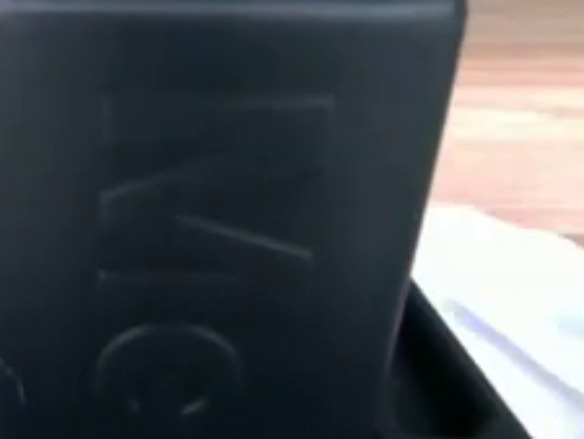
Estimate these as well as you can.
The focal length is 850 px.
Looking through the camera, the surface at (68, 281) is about 2.5 inches away.
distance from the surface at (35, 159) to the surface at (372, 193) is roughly 1.0 inches
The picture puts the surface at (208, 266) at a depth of 2.5 inches.
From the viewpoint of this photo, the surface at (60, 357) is 2.6 inches away.
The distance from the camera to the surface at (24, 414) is 2.7 inches.
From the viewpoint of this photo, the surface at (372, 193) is 2.5 inches away.
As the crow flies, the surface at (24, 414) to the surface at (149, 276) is 0.7 inches.
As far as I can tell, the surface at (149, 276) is 2.5 inches from the camera.
